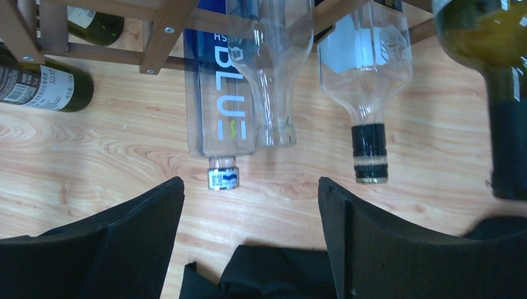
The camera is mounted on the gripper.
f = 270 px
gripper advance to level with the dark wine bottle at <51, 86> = 213 mm
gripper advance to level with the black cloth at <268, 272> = 7 mm
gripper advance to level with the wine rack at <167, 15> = 113 mm
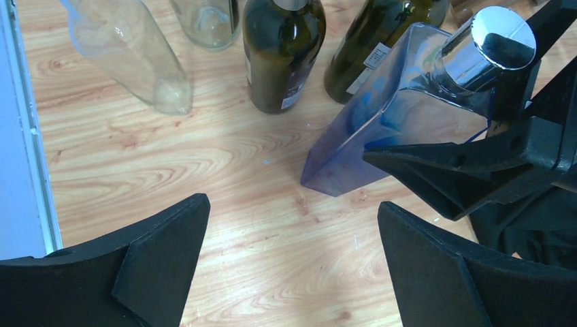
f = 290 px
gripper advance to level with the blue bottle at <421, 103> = 50 mm
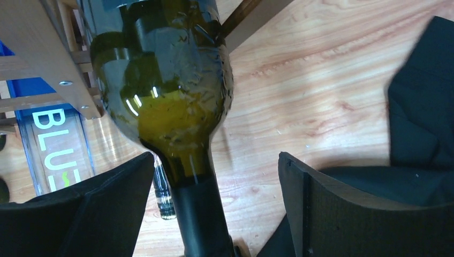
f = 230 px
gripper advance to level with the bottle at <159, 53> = 9 mm
